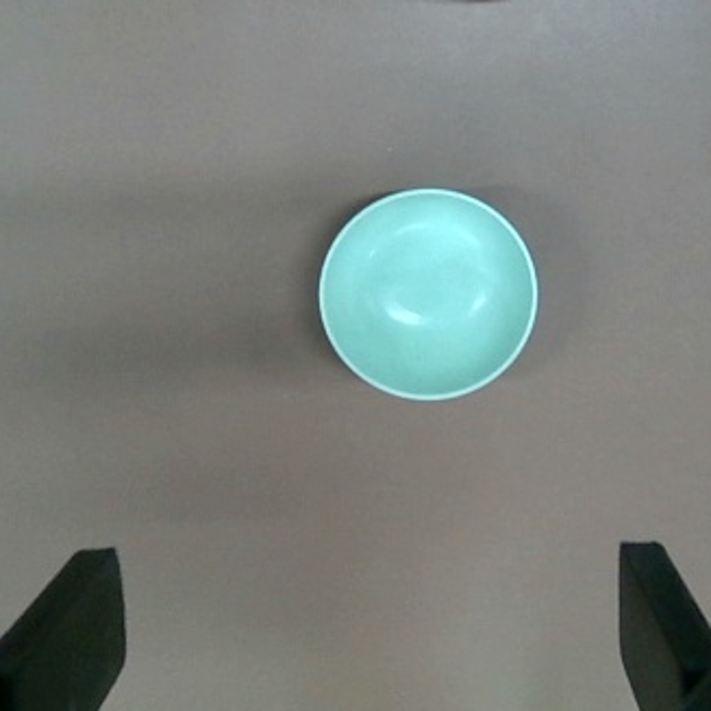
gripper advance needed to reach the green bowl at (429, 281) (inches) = 15.7
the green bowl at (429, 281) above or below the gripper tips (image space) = above
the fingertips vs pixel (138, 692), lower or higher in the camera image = higher
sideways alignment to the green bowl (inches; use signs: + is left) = -0.6
